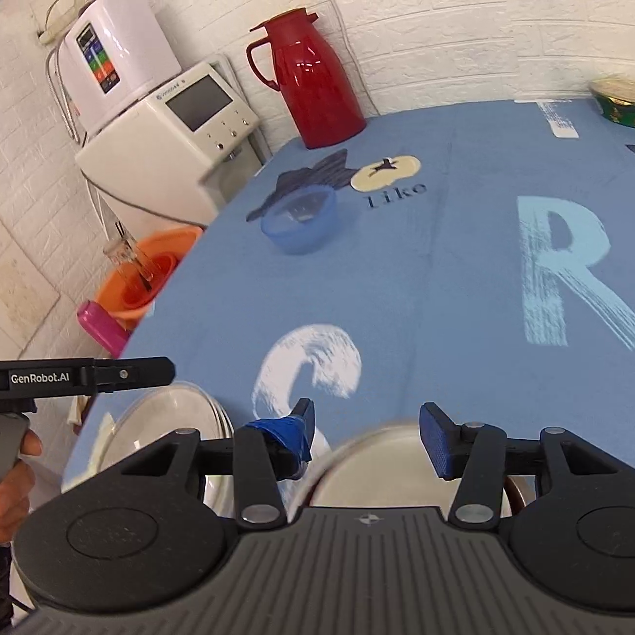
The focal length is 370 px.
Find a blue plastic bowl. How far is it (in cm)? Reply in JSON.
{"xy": [298, 230], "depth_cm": 40.3}
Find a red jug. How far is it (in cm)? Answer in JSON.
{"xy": [315, 87], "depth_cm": 58.8}
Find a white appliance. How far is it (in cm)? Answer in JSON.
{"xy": [176, 155], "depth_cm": 62.5}
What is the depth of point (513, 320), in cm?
28.5
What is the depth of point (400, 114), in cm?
68.0
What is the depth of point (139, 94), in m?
0.534
